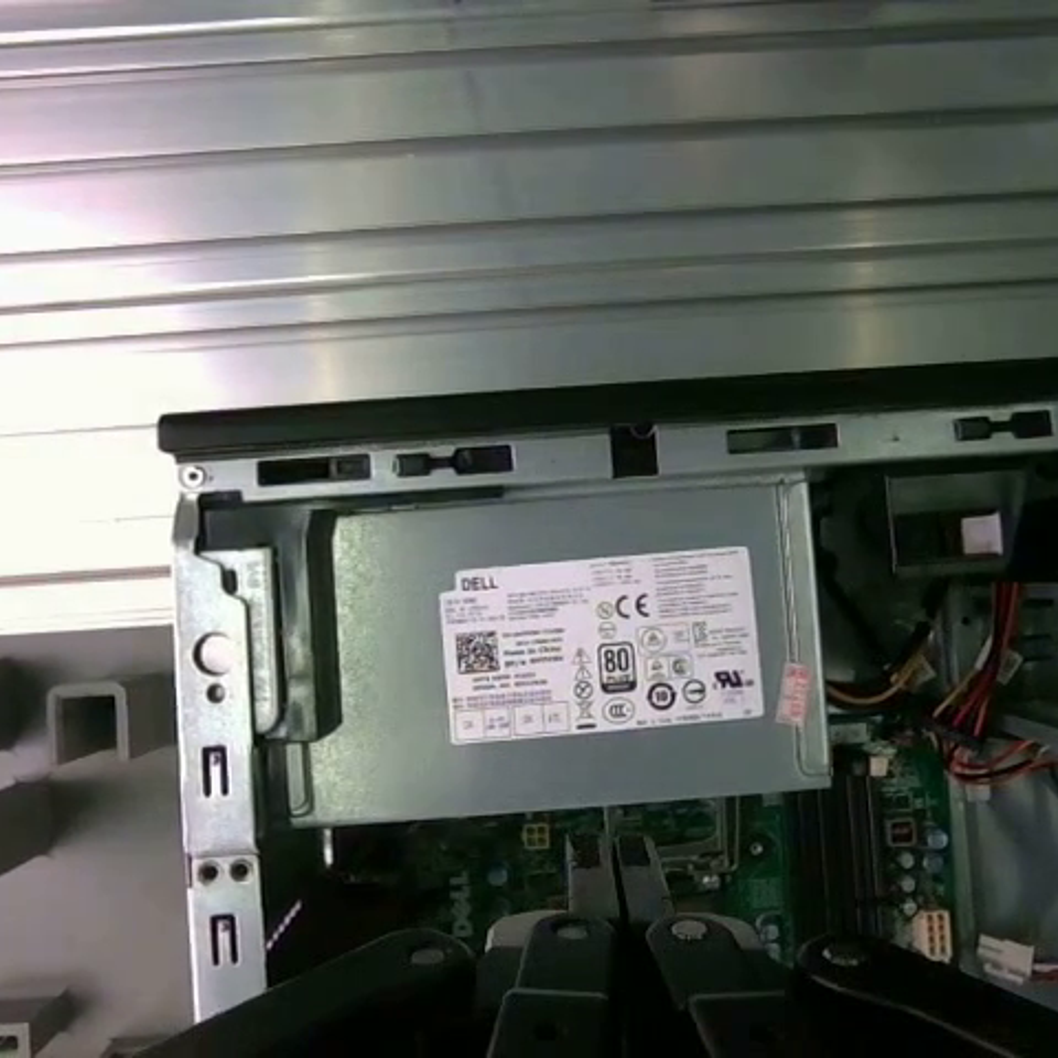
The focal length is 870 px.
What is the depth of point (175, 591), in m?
0.20
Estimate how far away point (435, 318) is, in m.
0.38
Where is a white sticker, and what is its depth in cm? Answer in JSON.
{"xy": [631, 640], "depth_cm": 21.6}
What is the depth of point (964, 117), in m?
0.39
